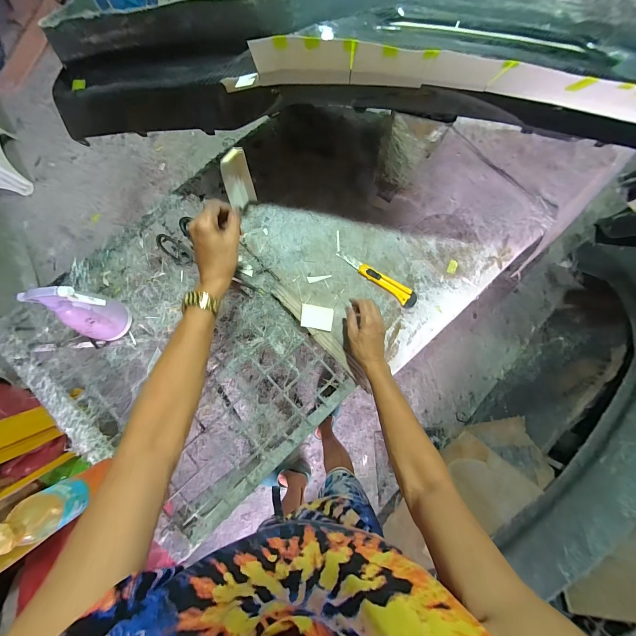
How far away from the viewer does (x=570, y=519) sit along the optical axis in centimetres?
80.8

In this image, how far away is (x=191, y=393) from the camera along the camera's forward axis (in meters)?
0.394

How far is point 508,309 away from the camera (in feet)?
4.520

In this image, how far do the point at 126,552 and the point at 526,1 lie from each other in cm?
86.6

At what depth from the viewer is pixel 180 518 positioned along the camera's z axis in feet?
1.886

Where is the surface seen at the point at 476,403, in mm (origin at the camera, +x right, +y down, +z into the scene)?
(697, 377, 1311)

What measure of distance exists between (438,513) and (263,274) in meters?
0.529

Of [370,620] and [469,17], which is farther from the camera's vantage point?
[469,17]

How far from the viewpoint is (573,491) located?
0.828 meters

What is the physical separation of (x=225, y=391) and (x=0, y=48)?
230.8 centimetres

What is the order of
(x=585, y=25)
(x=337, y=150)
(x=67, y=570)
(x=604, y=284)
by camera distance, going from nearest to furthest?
(x=67, y=570), (x=585, y=25), (x=337, y=150), (x=604, y=284)

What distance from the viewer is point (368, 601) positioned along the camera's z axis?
0.830ft

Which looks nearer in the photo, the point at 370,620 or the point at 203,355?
the point at 370,620

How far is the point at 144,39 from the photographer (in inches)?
18.19

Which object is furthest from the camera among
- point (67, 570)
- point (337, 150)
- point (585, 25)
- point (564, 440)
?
point (564, 440)

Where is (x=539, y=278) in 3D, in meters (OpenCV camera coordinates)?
(1.054, -0.186, 1.418)

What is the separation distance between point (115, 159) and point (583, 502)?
2239mm

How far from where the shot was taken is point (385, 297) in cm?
67.1

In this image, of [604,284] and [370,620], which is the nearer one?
[370,620]

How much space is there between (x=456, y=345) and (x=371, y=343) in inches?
38.31

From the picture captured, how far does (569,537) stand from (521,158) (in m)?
0.995

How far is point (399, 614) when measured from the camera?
24.2cm

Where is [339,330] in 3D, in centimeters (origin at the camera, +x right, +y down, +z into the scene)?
(4.7, 2.8, 65.4)
